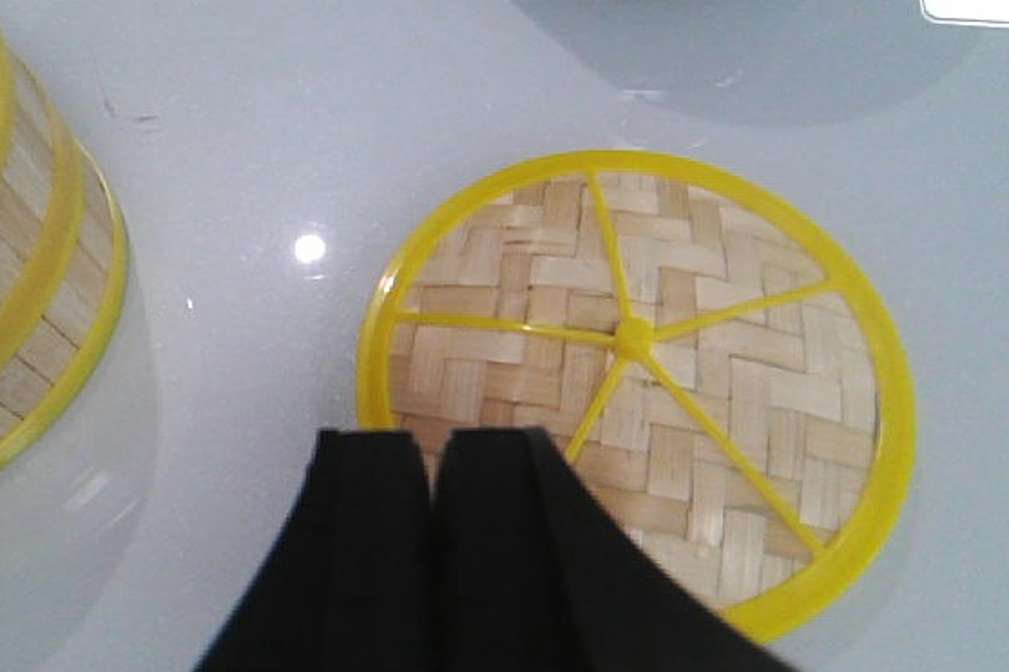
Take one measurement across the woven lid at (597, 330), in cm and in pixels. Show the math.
True size ~ 21.6 cm
Endpoints: (415, 235), (904, 489)
Apparent size = sqrt((904 - 415)**2 + (489 - 235)**2) = 551 px
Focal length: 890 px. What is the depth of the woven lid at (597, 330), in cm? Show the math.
Distance = focal length * true size / apparent size = 890 * 21.6 / 551 = 34.9 cm
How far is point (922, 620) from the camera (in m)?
0.330
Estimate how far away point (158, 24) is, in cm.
50.0
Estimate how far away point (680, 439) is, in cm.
33.2
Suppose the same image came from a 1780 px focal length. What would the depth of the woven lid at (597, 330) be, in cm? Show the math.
Distance = focal length * true size / apparent size = 1780 * 21.6 / 551 = 69.8 cm
